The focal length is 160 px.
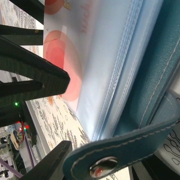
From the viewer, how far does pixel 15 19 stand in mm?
328

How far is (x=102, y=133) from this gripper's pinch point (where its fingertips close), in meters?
0.009

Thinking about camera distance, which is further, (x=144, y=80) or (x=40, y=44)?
(x=40, y=44)

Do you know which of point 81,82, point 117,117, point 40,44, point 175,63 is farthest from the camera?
point 40,44

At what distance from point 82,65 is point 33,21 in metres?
0.163

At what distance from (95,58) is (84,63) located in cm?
1.2

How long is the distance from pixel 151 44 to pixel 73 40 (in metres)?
0.053

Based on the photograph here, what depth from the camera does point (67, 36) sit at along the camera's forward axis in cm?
10.6

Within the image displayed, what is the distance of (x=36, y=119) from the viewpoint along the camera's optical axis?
1.164ft

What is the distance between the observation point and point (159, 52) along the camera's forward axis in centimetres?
6.4

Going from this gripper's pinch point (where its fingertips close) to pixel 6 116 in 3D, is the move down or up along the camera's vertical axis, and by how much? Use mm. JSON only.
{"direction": "down", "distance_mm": 28}

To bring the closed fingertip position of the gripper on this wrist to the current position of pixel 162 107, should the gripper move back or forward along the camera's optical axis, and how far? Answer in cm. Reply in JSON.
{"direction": "back", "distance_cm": 2.4}

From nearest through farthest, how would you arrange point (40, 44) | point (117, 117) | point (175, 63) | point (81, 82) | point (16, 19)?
1. point (175, 63)
2. point (117, 117)
3. point (81, 82)
4. point (40, 44)
5. point (16, 19)

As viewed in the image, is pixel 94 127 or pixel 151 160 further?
pixel 94 127

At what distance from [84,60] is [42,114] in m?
0.218

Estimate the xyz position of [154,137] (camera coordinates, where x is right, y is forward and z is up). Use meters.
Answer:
(0.025, 0.061, -0.019)

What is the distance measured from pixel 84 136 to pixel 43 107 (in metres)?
0.138

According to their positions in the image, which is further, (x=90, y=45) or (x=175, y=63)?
(x=90, y=45)

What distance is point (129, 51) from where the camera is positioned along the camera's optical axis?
2.73 inches

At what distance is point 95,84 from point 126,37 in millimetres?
34

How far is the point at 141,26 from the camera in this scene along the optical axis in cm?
6.2

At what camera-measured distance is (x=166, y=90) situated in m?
0.070

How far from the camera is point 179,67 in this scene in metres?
0.064

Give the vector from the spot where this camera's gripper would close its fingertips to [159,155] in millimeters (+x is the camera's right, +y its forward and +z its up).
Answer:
(29, -13, 0)

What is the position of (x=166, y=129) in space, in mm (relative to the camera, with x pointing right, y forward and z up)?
(31, 63, -16)

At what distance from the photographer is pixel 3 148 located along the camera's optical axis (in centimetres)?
326.0

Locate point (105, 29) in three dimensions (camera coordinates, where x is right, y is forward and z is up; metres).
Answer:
(0.007, 0.078, 0.029)
